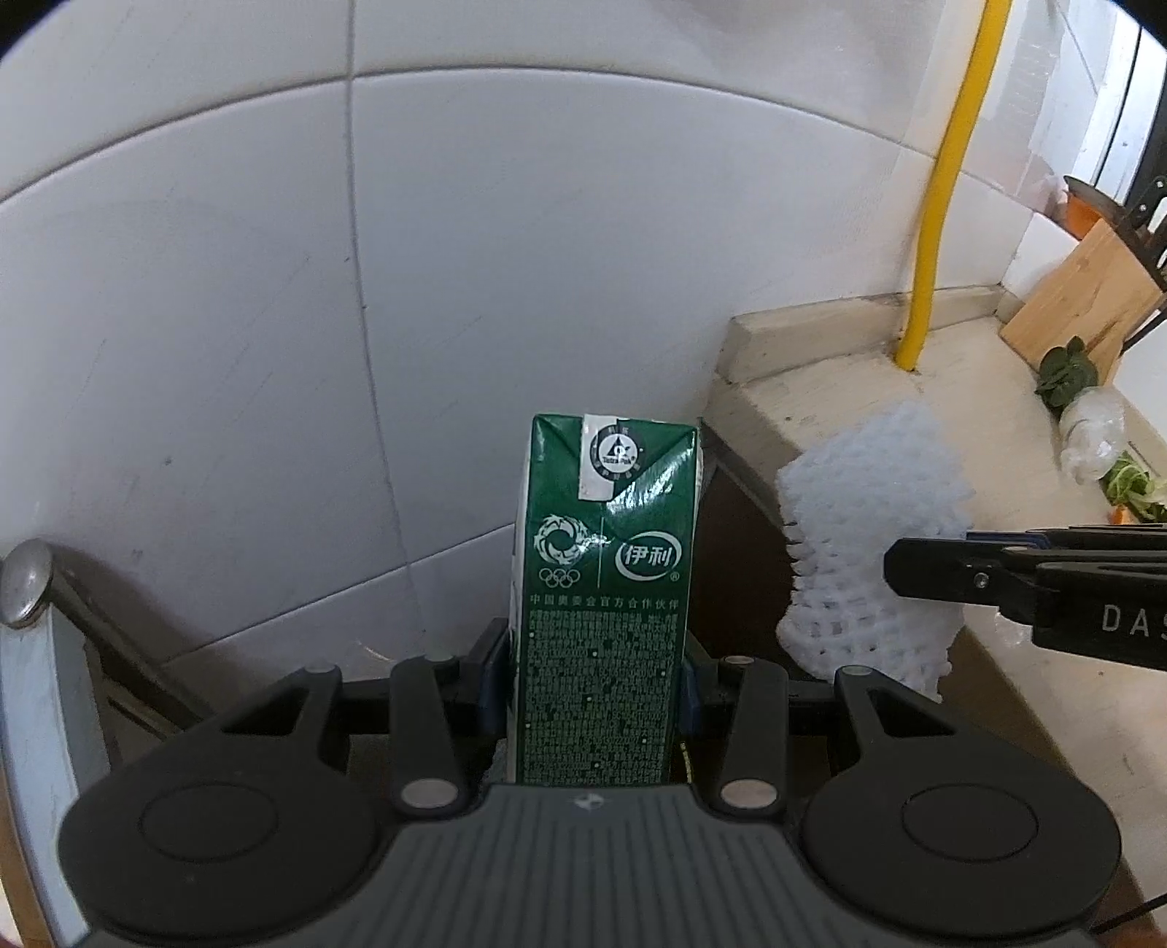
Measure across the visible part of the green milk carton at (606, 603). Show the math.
Physical span ≈ 3.7 cm
Edge pixels: (522, 598), (688, 609)
Span in pixels = √((688 - 522)² + (609 - 598)²) = 166 px
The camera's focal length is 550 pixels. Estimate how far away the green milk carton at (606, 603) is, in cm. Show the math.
Depth = focal length · physical span / span in pixels = 550 · 3.7 / 166 = 12.3 cm
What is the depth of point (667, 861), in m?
0.05
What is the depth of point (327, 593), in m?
0.27
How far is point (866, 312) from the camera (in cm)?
35.1
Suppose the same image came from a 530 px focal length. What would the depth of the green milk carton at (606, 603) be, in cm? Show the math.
Depth = focal length · physical span / span in pixels = 530 · 3.7 / 166 = 11.8 cm
